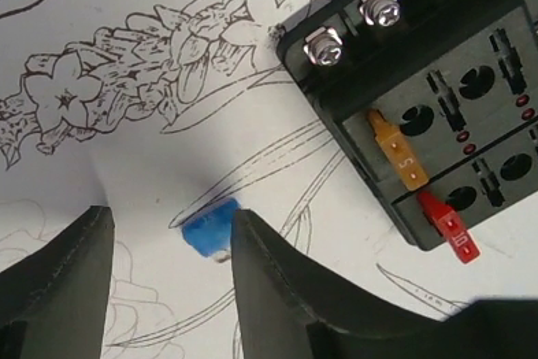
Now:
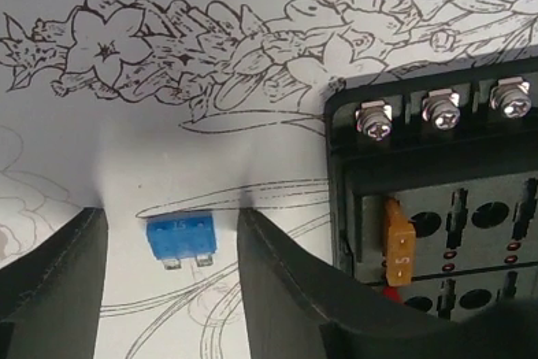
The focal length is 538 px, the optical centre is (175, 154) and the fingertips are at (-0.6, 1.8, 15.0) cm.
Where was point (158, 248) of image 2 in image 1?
[202, 247]
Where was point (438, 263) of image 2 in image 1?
[457, 149]
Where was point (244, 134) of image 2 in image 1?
[221, 114]
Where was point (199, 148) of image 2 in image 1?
[188, 144]
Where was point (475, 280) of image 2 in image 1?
[504, 149]
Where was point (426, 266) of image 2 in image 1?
[446, 157]
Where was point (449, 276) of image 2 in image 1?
[475, 156]
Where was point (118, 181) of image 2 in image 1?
[136, 205]
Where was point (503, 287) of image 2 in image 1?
out of view
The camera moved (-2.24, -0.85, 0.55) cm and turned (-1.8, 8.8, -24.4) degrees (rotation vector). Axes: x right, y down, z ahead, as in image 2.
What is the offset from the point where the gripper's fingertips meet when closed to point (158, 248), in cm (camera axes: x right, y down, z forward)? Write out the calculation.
In image 1: (202, 247)
Lens distortion: small
Corrected for the turn = (202, 247) rotated by (1.8, -8.8, 24.4) degrees = (84, 216)
Shift in x = 84 − 158 = -74 px
Pixels from centre = 84 − 175 = -91 px
Depth = (focal length × move right − pixels from centre × move ahead) / shift = (538 × (-2.24) − (-91) × 0.55) / (-74) = (-1205.12 − (-50.05)) / (-74) = -1155.07 / (-74) = 15.6 cm
Right of the camera = (x − centre x) × depth / focal length = (158 − 175) × 15.6 / 538 = -0.5 cm
Down from the camera = (y − centre y) × depth / focal length = (248 − 154) × 15.6 / 538 = 2.7 cm
Offset = (right, down, depth) − fingertips = (-0.5, 2.7, 15.6) − (-0.6, 1.8, 15.0) = (0.1, 0.9, 0.6) cm
If I closed now, would that point be between the fingertips? maybe
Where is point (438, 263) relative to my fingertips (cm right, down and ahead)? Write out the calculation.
In image 1: (457, 149)
Lens distortion: small
Corrected for the turn = (457, 149) rotated by (1.8, -8.8, 24.4) degrees = (343, 226)
Shift in x = 343 − 438 = -95 px
Pixels from centre = 343 − 175 = 168 px
Depth = (focal length × move right − pixels from centre × move ahead) / shift = (538 × (-2.24) − 168 × 0.55) / (-95) = (-1205.12 − 92.4) / (-95) = -1297.52 / (-95) = 13.7 cm
Right of the camera = (x − centre x) × depth / focal length = (438 − 175) × 13.7 / 538 = 6.7 cm
Down from the camera = (y − centre y) × depth / focal length = (263 − 154) × 13.7 / 538 = 2.8 cm
Offset = (right, down, depth) − fingertips = (6.7, 2.8, 13.7) − (-0.6, 1.8, 15.0) = (7.3, 1.0, -1.3) cm
If I closed now, would that point be between the fingertips? no
